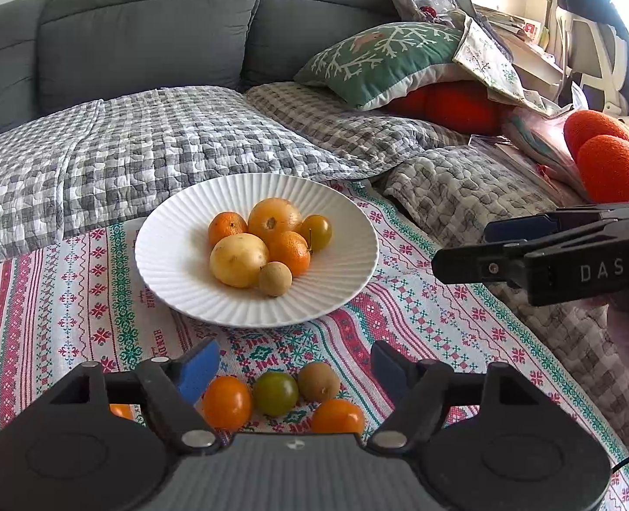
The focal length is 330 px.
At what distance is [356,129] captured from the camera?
0.477m

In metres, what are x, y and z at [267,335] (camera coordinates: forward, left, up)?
(0.230, 0.034, -0.058)

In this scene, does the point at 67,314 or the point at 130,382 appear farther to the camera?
the point at 67,314

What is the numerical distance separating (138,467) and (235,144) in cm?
39.3

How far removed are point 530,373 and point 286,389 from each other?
218 mm

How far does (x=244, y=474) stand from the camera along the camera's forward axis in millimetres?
49

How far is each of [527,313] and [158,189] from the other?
16.86 inches

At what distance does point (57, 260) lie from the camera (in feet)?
0.860

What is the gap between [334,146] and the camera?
0.480m

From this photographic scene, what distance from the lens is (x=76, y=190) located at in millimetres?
295

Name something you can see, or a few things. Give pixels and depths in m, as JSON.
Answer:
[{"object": "white plate", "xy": [183, 286], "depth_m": 0.236}]

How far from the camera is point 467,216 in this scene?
35.2 centimetres

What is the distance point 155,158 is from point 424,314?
34.3cm

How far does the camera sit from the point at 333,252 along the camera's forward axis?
29.6 cm

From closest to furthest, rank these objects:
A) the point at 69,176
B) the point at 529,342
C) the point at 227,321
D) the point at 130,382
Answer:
the point at 130,382 → the point at 227,321 → the point at 529,342 → the point at 69,176

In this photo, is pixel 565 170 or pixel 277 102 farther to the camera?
pixel 277 102

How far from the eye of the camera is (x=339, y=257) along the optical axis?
11.25 inches

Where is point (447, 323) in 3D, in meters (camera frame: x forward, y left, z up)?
(0.270, -0.120, -0.059)
